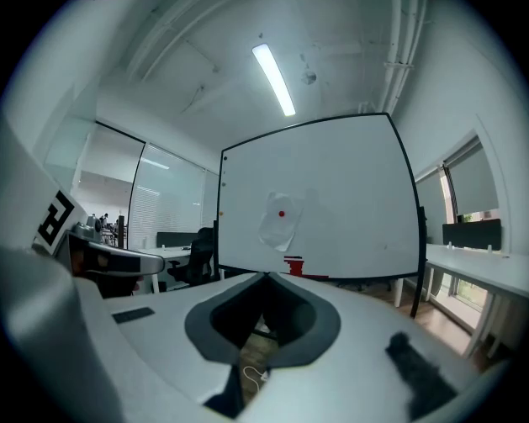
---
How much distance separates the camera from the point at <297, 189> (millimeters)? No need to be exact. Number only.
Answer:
654
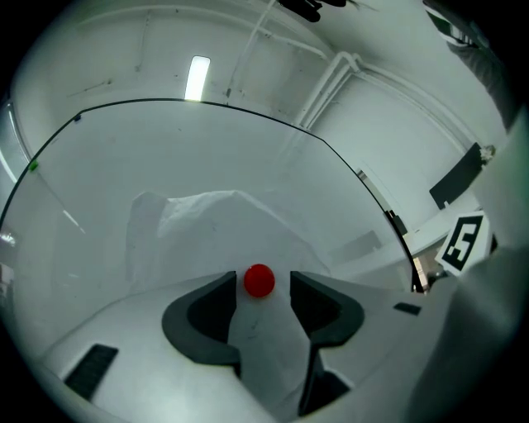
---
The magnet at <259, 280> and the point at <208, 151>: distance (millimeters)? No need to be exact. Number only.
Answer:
204
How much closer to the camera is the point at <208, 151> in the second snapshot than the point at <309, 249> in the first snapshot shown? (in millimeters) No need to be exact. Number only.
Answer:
402
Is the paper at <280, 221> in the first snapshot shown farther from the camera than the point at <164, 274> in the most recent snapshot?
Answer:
Yep.
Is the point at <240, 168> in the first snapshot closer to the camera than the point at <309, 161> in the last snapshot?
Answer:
Nope.
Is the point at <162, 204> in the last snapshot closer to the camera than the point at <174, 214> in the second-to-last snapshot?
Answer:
Yep.
